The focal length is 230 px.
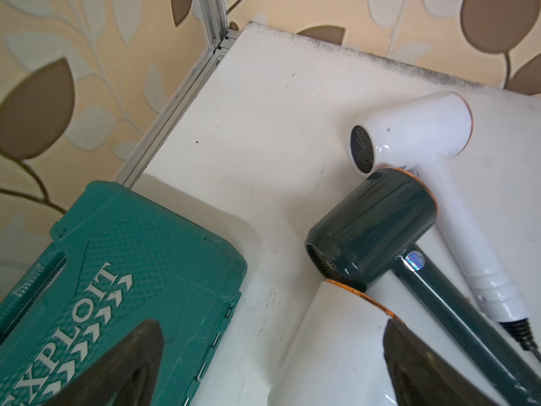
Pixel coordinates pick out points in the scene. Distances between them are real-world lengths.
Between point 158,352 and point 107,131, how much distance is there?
328 millimetres

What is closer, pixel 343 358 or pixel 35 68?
pixel 343 358

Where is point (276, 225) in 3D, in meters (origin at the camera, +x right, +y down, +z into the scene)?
(0.007, 0.026, 0.271)

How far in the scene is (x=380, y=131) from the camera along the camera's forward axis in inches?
9.14

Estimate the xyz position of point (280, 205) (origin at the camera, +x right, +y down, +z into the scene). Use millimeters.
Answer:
(13, 3, 281)

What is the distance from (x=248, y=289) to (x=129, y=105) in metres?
0.305

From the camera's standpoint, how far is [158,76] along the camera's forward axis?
367mm

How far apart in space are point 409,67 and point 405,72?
1.2 cm

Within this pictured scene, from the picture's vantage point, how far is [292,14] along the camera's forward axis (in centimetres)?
39.1

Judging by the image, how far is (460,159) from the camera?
0.301 metres

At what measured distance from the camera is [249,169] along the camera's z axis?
0.303 meters

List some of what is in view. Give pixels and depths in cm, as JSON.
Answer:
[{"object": "green case", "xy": [116, 282], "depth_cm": 20.7}]

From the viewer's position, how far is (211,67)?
419 mm

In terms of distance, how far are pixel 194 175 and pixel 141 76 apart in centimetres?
17.7

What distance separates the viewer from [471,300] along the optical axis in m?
0.233

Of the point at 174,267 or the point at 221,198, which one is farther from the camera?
the point at 221,198

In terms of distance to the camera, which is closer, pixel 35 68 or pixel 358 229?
pixel 358 229

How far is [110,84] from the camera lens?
303mm
